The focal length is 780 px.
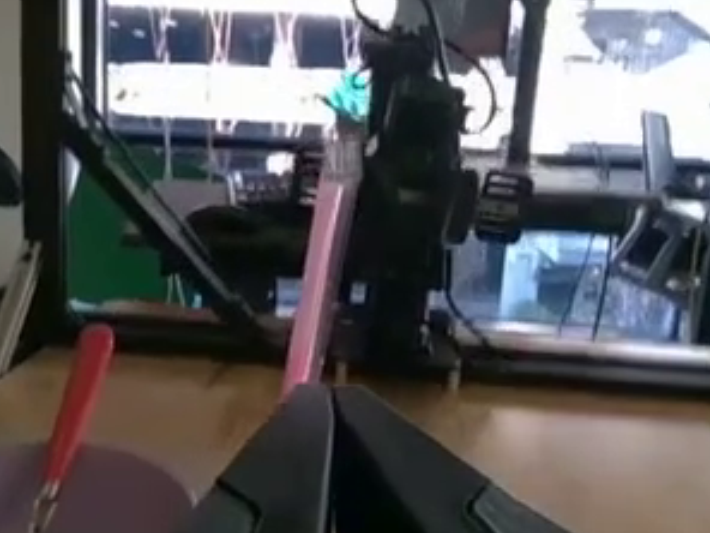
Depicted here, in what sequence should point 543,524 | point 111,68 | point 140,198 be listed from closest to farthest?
point 543,524, point 140,198, point 111,68

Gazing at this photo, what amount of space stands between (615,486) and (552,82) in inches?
128.91

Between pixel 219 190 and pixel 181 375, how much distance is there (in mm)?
775

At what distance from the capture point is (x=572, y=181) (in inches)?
50.64

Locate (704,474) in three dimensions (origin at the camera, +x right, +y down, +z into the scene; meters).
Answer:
(0.262, 0.158, 0.622)

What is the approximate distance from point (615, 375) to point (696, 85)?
10.556 feet

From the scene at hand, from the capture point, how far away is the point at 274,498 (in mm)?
70

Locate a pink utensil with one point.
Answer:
(315, 291)

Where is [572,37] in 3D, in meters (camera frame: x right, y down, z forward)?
(0.935, -1.002, 3.568)

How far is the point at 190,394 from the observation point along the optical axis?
26.83 inches

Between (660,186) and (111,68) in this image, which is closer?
(111,68)

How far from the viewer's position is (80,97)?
755 mm

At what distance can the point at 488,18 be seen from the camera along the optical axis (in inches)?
44.58

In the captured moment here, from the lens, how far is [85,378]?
0.410m

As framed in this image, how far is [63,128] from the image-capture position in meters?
0.728

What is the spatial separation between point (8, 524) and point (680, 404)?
2.046ft

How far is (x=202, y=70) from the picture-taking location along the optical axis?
3149 mm

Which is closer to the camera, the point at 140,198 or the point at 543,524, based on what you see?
the point at 543,524
